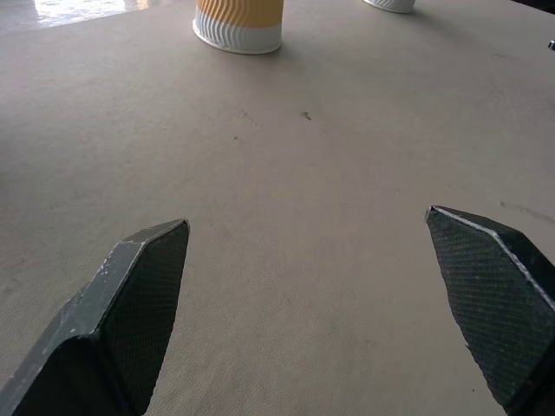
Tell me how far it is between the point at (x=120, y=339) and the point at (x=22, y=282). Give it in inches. 3.0
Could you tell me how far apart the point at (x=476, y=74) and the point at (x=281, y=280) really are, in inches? 11.9
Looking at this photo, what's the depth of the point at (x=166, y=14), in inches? 11.0
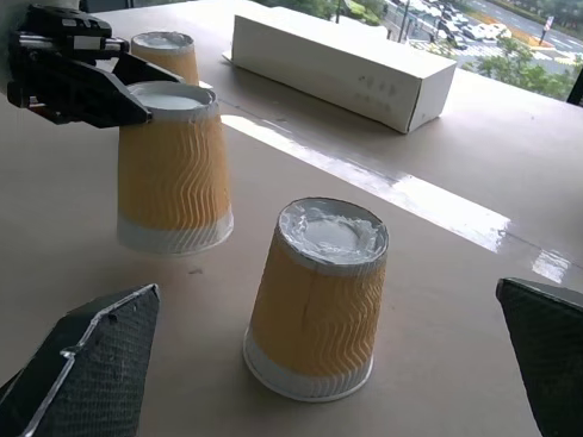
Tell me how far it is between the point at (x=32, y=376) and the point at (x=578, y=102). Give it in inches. 35.2
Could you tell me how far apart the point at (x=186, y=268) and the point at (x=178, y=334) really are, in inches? 2.2
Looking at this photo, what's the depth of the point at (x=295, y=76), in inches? 23.3
